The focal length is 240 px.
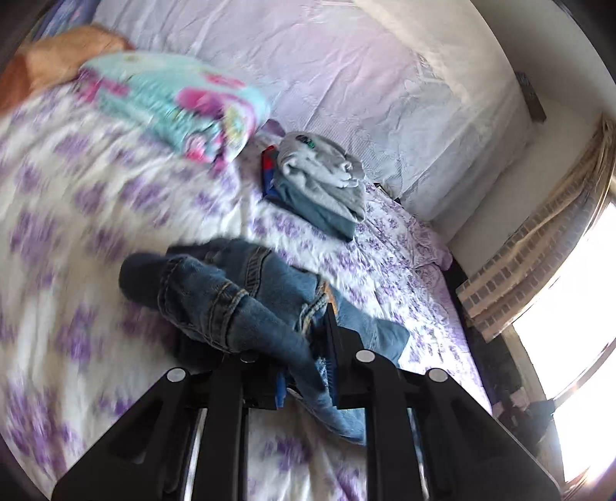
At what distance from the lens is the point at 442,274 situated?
0.93 meters

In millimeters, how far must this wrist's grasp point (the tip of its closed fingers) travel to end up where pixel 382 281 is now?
510

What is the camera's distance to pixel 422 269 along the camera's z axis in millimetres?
921

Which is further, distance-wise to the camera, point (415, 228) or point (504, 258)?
point (415, 228)

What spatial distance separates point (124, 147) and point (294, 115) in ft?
1.96

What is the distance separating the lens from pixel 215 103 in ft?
1.08

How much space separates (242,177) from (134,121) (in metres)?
0.26

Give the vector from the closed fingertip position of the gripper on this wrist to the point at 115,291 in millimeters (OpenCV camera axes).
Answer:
(-166, -1, 25)

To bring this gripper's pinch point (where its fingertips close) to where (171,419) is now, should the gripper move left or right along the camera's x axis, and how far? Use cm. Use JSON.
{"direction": "left", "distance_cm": 3.6}

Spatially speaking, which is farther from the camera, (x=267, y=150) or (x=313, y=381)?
(x=267, y=150)

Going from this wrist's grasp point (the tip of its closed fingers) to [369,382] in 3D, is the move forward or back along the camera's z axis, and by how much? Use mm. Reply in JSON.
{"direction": "back", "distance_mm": 66}

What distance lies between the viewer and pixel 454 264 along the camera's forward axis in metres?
0.99

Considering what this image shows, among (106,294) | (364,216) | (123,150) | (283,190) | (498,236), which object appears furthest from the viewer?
(498,236)

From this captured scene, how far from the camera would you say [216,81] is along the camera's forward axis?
0.43m

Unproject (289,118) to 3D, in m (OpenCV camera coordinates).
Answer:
(-0.055, -0.461, 0.716)

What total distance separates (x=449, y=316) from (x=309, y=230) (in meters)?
0.71

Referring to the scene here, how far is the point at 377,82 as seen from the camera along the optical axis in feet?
2.06

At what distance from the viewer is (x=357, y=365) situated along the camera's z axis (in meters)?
0.07

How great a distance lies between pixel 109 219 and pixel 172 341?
0.15m

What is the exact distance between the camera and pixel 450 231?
1.03 meters

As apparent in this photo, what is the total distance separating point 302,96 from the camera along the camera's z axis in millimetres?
663

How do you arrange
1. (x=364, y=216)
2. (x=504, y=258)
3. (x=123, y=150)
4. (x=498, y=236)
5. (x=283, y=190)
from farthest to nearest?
(x=498, y=236), (x=504, y=258), (x=364, y=216), (x=283, y=190), (x=123, y=150)

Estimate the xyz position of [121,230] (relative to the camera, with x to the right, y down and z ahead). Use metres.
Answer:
(-0.196, -0.024, 0.194)

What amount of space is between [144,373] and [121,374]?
2.0cm

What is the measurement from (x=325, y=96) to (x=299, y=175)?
0.42 meters

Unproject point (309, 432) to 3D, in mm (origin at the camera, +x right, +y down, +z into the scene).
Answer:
(4, 179, 186)

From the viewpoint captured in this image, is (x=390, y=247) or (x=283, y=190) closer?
(x=283, y=190)
